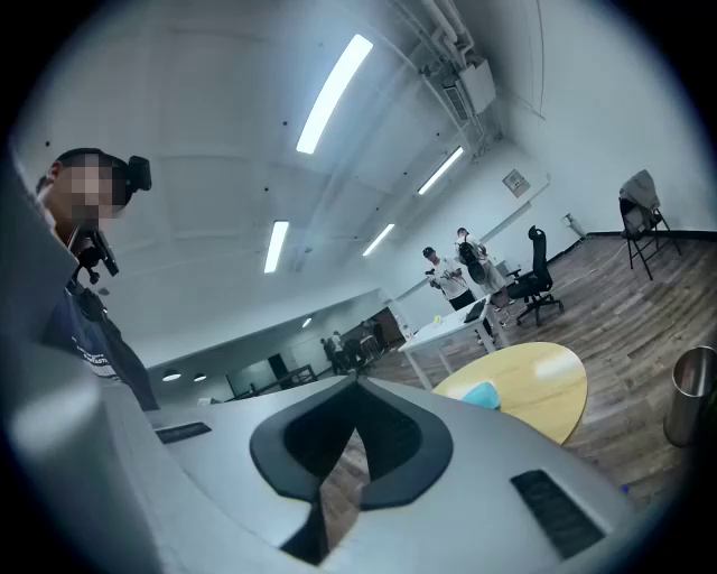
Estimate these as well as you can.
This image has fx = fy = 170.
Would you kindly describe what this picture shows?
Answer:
It is a tilted fisheye view past a gripper's dark jaws into a large white-walled room with a wood-look floor, where a person wearing head-mounted gear is close by on the left and other people are standing further back near tables and chairs.
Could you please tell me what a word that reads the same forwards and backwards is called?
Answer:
A palindrome.
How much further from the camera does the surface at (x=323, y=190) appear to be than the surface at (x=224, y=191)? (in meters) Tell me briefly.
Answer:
0.99 metres farther.
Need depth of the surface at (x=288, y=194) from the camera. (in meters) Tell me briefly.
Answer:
It's about 2.84 metres away.
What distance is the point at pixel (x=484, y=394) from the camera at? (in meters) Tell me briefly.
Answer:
Roughly 0.41 metres.
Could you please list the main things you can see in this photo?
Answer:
I can see several people, a white table, a round yellow surface with a light blue item on it, an office chair, a folding chair, a metallic cylindrical container, ceiling lights and a dark gripper.
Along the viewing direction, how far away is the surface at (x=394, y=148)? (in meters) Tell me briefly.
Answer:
Around 2.85 metres.
